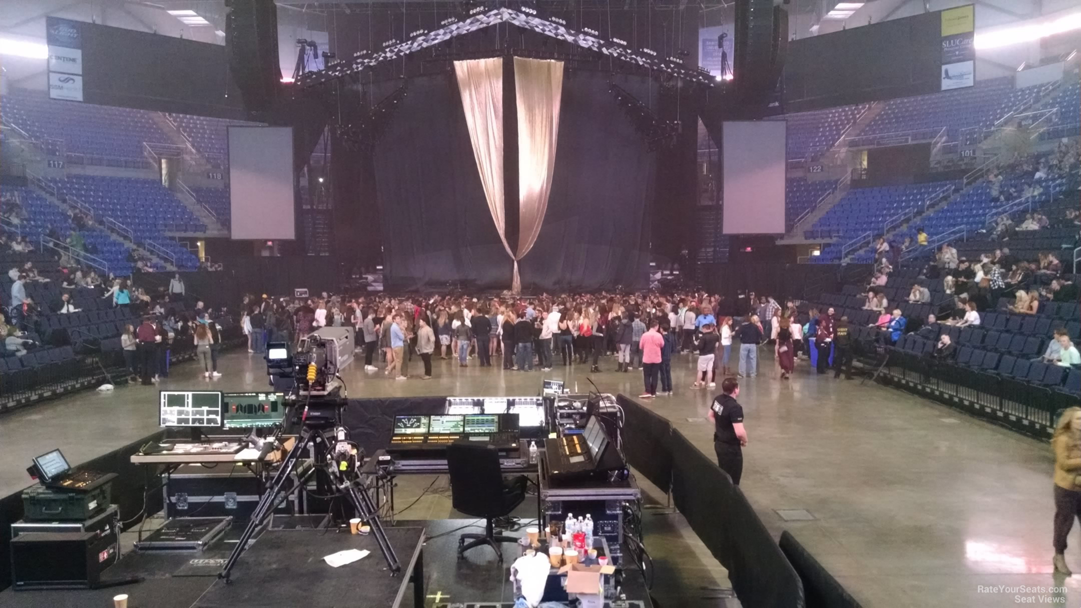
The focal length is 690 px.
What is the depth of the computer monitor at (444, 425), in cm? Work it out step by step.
Opposite edges: (429, 424), (463, 424)
True size ≈ 31.8 cm
Size in the image = 463 - 429 = 34 px
Depth = focal length × true size / size in the image = 690 × 31.8 / 34 = 645.4 cm
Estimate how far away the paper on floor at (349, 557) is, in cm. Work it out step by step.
Opposite edges: (326, 563), (368, 550)
True size ≈ 21.6 cm
Size in the image = √((368 - 326)² + (563 - 550)²) = 44 px
Depth = focal length × true size / size in the image = 690 × 21.6 / 44 = 338.7 cm
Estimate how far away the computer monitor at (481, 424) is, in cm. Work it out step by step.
Opposite edges: (464, 424), (498, 424)
True size ≈ 32.0 cm
Size in the image = 498 - 464 = 34 px
Depth = focal length × true size / size in the image = 690 × 32.0 / 34 = 649.4 cm
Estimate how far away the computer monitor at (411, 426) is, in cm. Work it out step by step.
Opposite edges: (393, 425), (428, 425)
True size ≈ 32.6 cm
Size in the image = 428 - 393 = 35 px
Depth = focal length × true size / size in the image = 690 × 32.6 / 35 = 642.7 cm
